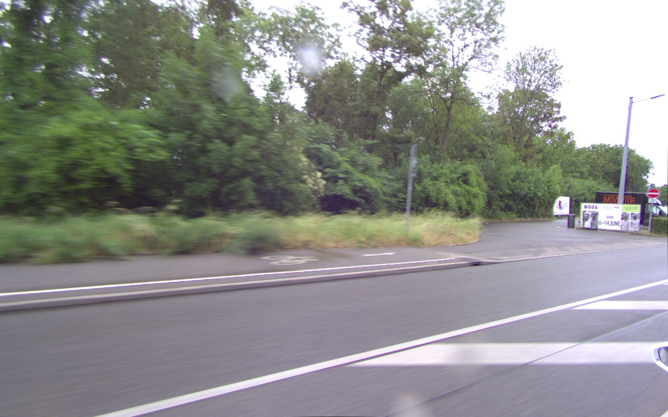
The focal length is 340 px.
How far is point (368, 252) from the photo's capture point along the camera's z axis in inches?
385

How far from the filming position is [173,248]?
8315 millimetres

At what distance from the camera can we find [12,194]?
9596 millimetres

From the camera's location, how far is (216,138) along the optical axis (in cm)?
1104

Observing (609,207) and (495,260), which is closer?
(495,260)

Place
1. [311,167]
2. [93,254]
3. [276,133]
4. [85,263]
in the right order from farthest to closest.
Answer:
[311,167] → [276,133] → [93,254] → [85,263]

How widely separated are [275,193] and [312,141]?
543 centimetres

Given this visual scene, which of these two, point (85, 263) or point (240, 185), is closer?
point (85, 263)

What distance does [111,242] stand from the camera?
7121 mm

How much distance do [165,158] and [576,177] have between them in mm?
72683

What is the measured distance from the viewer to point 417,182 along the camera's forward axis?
2391 centimetres

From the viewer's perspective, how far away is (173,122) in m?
11.9

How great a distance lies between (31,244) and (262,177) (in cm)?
672

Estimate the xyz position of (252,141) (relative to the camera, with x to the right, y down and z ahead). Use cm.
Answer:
(-281, -226, 1152)

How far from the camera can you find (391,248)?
1079 cm

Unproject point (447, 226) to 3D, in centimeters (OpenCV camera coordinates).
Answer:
(523, 69, 1617)

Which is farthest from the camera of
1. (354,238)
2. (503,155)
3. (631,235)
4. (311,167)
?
(503,155)

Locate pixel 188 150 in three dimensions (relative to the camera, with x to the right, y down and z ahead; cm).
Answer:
(-522, -204, 1202)

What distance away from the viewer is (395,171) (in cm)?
2337

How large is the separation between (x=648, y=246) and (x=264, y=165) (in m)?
16.9

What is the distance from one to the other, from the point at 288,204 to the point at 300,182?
1.07m

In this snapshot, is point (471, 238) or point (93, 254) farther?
point (471, 238)

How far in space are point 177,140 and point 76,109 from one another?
384cm
